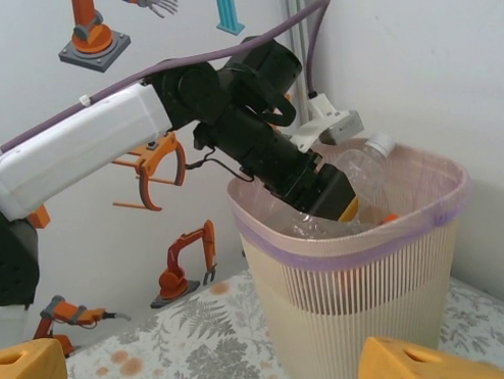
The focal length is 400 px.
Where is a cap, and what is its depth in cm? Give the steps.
Location: (380, 141)
Edge pixels: (371, 136), (392, 149)
Size in pixels = √((392 − 371)² + (149 − 136)²) = 25 px
Actual size ≈ 3.3 cm
Depth = focal length × actual size / size in pixels = 400 × 3.3 / 25 = 52.8 cm
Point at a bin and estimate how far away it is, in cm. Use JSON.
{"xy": [335, 293], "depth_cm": 41.3}
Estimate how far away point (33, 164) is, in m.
0.360
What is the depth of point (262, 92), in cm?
42.4
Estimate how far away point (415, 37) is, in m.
0.665
